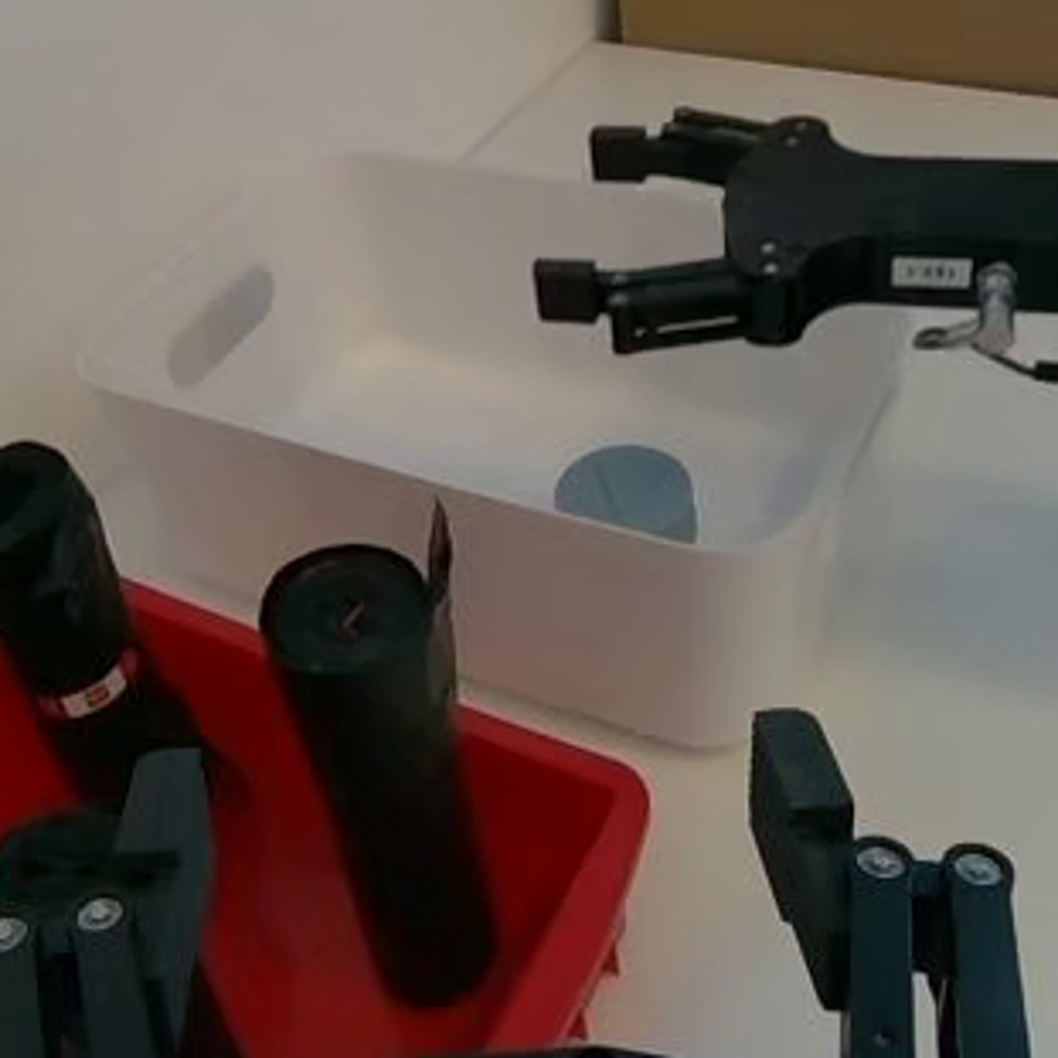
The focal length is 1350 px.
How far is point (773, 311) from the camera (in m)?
0.372
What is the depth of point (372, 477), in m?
0.459
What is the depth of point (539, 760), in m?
0.401
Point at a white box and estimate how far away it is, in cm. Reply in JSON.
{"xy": [583, 644], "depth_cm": 46.0}
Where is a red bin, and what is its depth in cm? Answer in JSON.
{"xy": [607, 801], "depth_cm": 39.2}
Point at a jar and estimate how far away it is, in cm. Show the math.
Position in the image: (624, 494)
Endpoints: (566, 471), (695, 502)
Size in the image = sqrt((695 - 566)^2 + (502 - 471)^2) = 133 px
Actual size ≈ 4.8 cm
Distance = focal length * actual size / size in the image = 1350 * 4.8 / 133 = 48.7 cm
